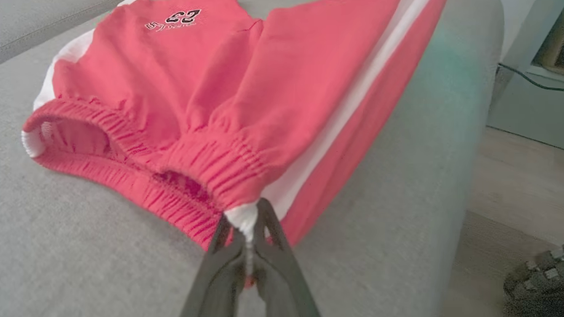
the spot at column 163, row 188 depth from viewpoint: 15.5 cm
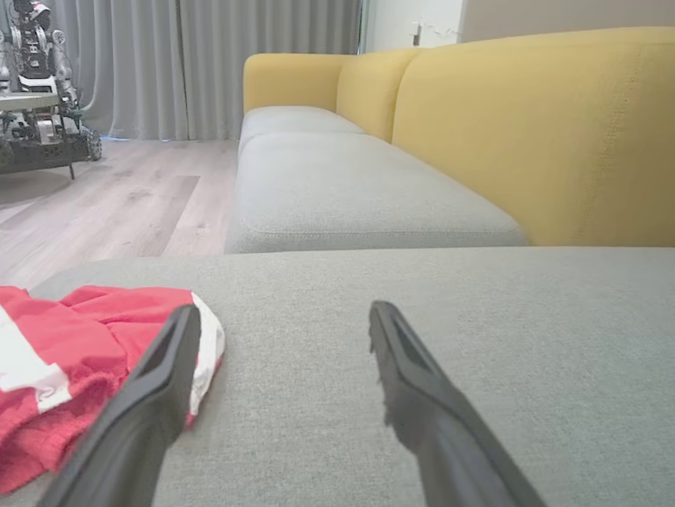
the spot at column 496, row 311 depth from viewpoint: 43.1 cm
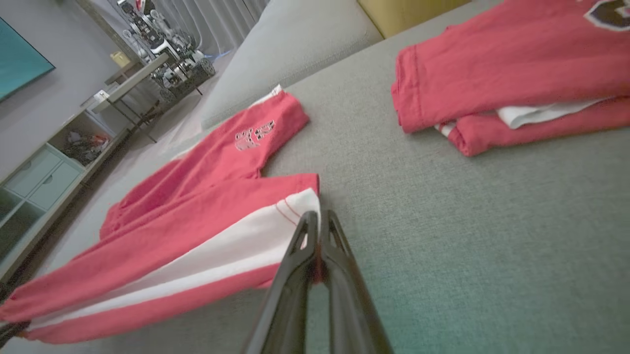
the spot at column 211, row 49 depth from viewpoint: 352.1 cm
